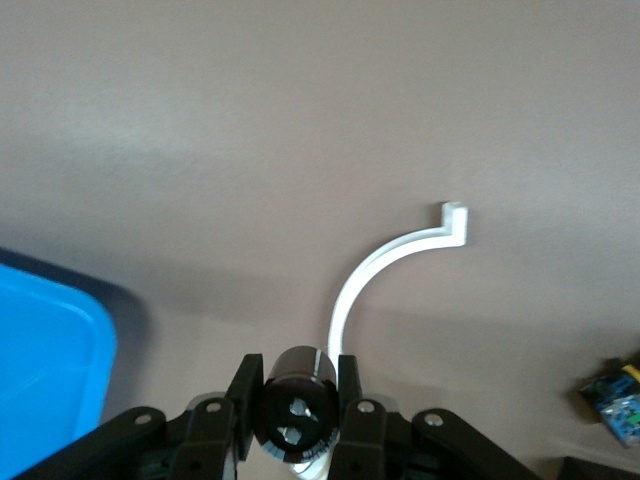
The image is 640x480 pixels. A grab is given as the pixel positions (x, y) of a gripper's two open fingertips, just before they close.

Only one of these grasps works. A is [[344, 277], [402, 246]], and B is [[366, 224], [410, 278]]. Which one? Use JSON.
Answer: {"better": "B", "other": "too_narrow"}

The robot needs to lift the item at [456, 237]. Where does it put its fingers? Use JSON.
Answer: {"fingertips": [[358, 243], [391, 277]]}

